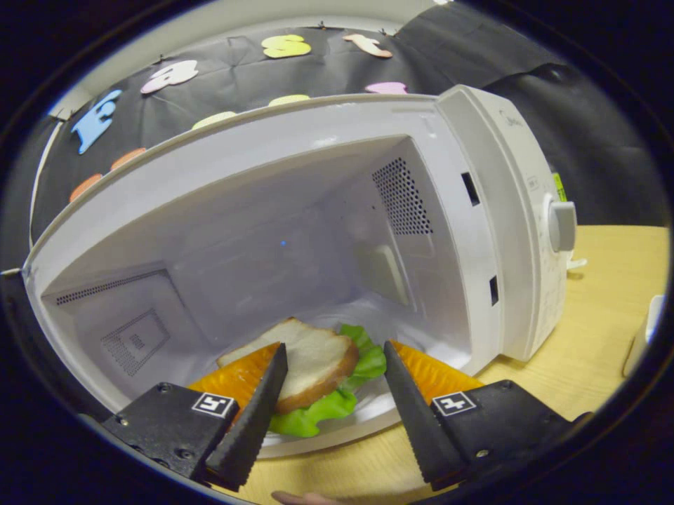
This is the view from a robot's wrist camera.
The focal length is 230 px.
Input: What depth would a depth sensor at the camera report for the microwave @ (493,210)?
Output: 117 millimetres
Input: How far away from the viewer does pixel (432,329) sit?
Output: 179 millimetres
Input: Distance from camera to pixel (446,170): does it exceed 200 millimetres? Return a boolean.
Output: false
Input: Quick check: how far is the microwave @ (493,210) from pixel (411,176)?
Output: 60 millimetres
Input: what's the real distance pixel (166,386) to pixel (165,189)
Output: 98 millimetres
